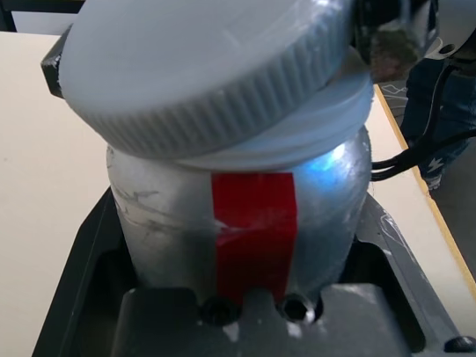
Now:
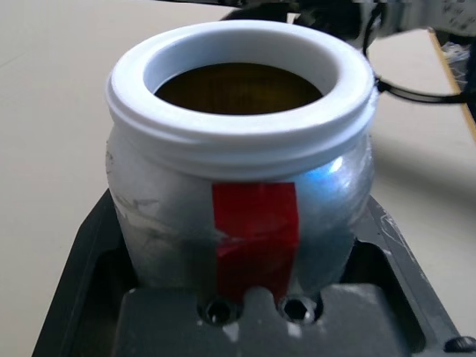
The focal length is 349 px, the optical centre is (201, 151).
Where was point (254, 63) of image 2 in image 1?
moved
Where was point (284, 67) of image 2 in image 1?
moved
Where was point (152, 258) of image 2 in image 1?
on the gripper
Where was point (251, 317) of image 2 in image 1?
on the gripper
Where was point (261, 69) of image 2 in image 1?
moved
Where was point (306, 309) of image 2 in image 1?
on the gripper
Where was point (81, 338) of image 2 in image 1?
on the gripper
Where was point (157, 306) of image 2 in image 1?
on the gripper
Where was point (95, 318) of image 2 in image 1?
on the gripper
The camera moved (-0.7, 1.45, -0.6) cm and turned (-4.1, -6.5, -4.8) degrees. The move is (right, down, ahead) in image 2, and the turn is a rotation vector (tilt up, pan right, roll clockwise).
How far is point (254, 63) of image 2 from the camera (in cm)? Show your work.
Same point in image 1: it moved, so can't triangulate
Depth by eye ≈ 9.0 cm
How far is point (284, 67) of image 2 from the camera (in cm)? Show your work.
Same point in image 1: it moved, so can't triangulate
Depth by eye ≈ 8.8 cm
